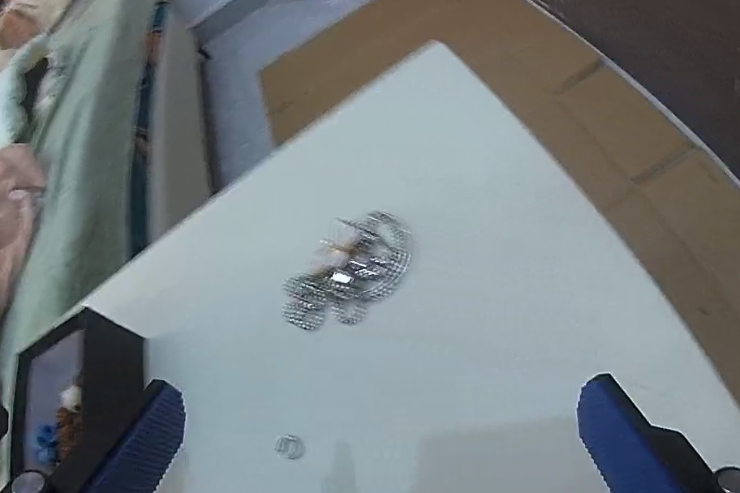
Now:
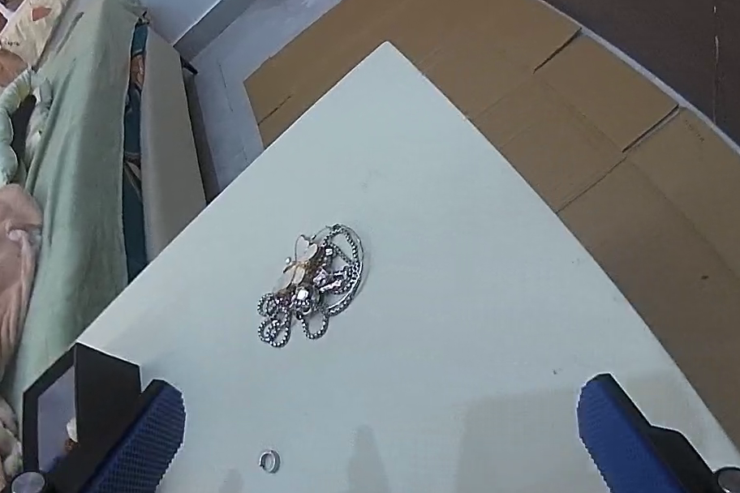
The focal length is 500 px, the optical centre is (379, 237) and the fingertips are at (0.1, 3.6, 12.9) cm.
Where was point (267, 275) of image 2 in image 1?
[298, 256]
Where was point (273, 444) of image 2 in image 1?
[296, 430]
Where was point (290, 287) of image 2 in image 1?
[324, 269]
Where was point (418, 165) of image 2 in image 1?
[468, 163]
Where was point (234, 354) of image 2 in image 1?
[257, 335]
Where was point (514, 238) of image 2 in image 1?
[564, 243]
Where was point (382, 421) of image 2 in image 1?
[419, 413]
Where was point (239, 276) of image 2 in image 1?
[265, 257]
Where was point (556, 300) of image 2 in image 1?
[602, 307]
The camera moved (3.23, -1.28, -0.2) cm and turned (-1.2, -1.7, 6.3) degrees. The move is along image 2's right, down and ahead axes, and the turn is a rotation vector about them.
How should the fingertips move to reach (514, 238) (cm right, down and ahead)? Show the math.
In image 1: (564, 243)
Lens distortion: too large to triangulate
Depth ≈ 23.0 cm
Right of the camera ≈ 6.4 cm
Down from the camera ≈ 0.0 cm
From the fingertips = (right, down, depth) - fingertips = (6.4, 0.0, 23.0) - (0.1, 3.6, 12.9) = (6.3, -3.6, 10.1) cm
Between the fingers? no
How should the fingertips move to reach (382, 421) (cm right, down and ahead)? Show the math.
In image 1: (419, 413)
Lens distortion: small
With the camera's turn undone = (419, 413) rotated by (1.2, 1.7, -6.3) degrees = (452, 396)
Parallax in x = 452 - 382 = 70 px
Pixels from centre = 452 - 379 = 73 px
Depth = (focal length · move right - pixels from centre · move ahead) / parallax = (500 · 3.23 - 73 · (-0.2)) / 70 = (1615 - (-14.6)) / 70 = 1629.6 / 70 = 23.3 cm
Right of the camera ≈ 0.1 cm
Down from the camera ≈ 9.0 cm
From the fingertips = (right, down, depth) - fingertips = (0.1, 9.0, 23.3) - (0.1, 3.6, 12.9) = (0.0, 5.4, 10.4) cm
Between the fingers? no
